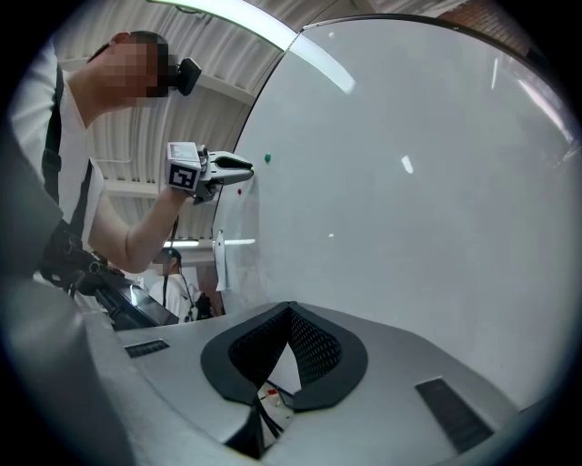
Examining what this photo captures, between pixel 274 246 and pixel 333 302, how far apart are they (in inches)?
6.72

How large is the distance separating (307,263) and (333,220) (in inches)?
3.30

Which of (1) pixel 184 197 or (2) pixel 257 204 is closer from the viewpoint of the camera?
(1) pixel 184 197

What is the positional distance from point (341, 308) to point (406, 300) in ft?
0.284

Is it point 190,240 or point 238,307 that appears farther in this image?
point 190,240

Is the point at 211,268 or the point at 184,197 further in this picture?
the point at 211,268

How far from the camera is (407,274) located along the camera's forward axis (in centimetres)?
11.0

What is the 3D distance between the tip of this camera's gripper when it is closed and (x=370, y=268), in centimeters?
10.8

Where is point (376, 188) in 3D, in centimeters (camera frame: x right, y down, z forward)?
(10.0, -4.9, 13.8)

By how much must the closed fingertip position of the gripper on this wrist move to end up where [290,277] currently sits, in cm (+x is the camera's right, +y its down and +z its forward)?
(1.0, 3.6, 15.1)

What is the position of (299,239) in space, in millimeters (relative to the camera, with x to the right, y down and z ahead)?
(19, 15, 238)

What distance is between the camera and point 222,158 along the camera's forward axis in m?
0.297

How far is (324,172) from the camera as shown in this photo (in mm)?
195

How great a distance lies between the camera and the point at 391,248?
0.411 feet

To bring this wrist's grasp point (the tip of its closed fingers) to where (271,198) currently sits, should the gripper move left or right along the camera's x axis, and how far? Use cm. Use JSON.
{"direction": "left", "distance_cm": 3.4}

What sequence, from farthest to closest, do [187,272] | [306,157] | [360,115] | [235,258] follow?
[187,272], [235,258], [306,157], [360,115]

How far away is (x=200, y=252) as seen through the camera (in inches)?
146.01

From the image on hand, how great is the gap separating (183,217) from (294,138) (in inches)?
126.87

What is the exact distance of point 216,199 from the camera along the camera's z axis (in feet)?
7.628

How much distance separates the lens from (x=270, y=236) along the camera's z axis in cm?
31.5

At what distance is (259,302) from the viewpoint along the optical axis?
1.203 feet

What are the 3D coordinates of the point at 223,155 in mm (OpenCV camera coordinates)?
(-166, -192, 300)

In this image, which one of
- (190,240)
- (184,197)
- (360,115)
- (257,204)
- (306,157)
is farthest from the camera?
(190,240)

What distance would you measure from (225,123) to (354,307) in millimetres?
2115

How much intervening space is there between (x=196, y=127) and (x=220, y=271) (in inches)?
70.56

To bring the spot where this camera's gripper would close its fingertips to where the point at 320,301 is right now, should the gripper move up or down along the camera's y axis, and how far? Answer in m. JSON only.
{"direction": "down", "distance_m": 0.058}

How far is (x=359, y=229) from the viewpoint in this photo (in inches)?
6.10
